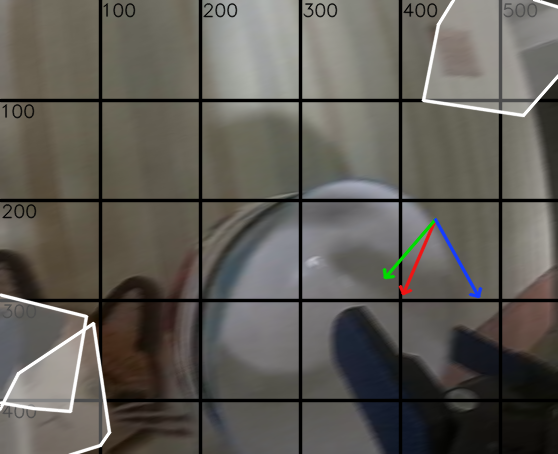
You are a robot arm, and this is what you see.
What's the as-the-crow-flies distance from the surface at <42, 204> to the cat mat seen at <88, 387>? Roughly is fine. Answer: 0.10 metres.
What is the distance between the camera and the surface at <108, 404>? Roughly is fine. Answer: 0.19 metres.
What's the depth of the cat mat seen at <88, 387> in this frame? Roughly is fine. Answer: 0.19 metres.
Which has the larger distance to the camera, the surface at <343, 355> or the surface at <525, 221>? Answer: The surface at <525, 221>.
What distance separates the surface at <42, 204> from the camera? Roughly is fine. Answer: 0.18 metres.
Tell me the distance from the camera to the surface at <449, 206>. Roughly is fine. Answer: 0.33 metres.
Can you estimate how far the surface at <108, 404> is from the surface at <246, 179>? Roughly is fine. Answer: 0.15 metres.
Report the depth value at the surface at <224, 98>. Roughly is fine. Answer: 0.23 metres.
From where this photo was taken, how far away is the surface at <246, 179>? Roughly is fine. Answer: 0.23 metres.
